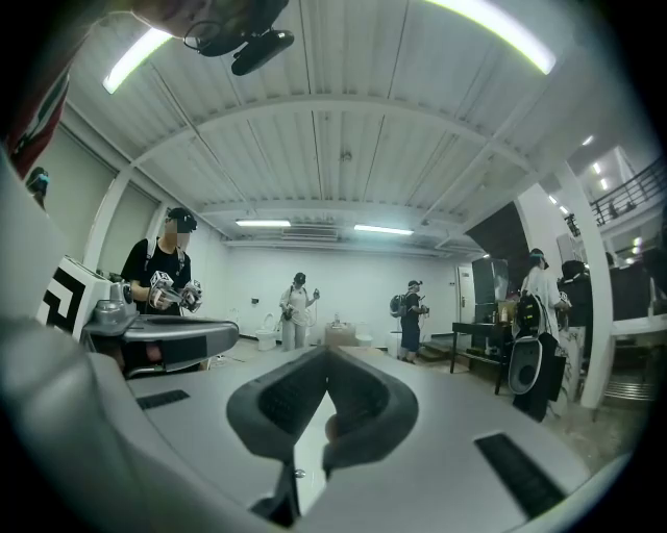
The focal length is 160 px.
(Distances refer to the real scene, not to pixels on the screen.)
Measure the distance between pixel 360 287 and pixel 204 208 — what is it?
3.971m

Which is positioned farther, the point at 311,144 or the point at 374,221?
the point at 374,221

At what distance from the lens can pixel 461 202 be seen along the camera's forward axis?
216.8cm

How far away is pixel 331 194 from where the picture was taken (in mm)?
2473

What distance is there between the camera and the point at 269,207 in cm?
261.6

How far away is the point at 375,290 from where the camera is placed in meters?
3.785

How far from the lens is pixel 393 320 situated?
3614 millimetres

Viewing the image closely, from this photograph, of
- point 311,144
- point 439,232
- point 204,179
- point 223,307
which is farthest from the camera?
point 223,307

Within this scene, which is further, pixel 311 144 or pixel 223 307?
pixel 223 307

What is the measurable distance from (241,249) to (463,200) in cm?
530.4

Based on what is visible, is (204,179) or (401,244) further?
(401,244)

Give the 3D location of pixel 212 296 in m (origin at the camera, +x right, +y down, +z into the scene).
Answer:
(-2.975, 0.734, 3.358)

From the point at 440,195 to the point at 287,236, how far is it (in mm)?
3194

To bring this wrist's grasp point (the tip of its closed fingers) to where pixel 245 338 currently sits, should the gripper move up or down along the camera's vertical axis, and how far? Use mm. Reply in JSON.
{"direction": "down", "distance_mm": 1776}

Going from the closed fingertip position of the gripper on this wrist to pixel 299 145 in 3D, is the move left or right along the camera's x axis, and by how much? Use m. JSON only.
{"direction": "left", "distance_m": 0.361}

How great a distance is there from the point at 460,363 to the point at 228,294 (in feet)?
18.277

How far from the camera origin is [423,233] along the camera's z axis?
3.245 meters

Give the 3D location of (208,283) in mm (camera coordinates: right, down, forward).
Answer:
(-2987, 409, 3278)

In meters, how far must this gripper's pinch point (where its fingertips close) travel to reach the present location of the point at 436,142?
2.258

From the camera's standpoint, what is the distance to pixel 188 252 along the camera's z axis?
267.3cm

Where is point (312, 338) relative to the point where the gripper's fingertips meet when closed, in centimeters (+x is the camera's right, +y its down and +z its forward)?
(-42.7, 167.4, 343.7)

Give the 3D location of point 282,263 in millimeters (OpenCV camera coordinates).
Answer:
(-1237, -84, 3986)

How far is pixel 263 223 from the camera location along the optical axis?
113.70 inches

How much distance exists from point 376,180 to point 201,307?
440.7 cm

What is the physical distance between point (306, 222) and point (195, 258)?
8.888ft

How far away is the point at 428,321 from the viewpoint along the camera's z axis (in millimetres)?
3586

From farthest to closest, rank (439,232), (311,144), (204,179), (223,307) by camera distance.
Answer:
(223,307), (439,232), (204,179), (311,144)
